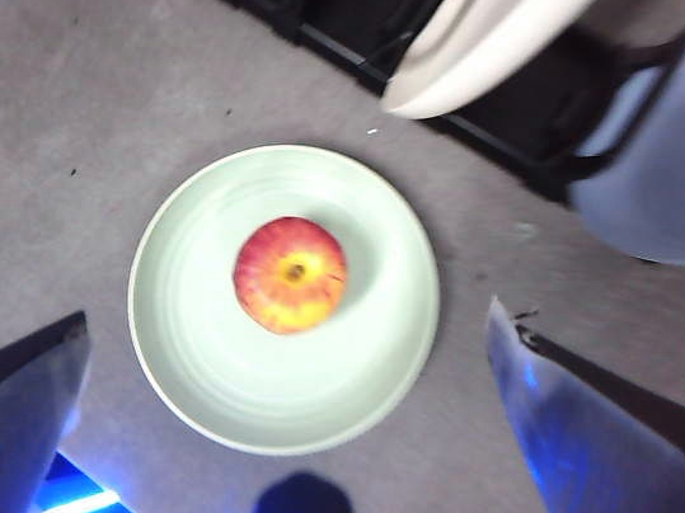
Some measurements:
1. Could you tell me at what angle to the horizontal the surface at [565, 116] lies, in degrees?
11
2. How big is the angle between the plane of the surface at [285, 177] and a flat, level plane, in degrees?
41
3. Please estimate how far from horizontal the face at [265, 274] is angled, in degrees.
5
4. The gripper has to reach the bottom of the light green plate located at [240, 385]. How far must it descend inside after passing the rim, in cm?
2.3
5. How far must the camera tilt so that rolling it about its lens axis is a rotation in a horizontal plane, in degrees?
9
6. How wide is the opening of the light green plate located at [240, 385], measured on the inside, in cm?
19.1
